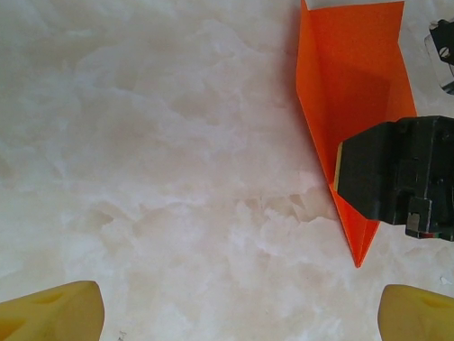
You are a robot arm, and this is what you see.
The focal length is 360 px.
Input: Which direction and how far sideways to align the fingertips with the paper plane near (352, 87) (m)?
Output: 0.086m right
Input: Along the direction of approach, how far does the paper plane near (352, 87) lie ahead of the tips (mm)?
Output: About 206mm
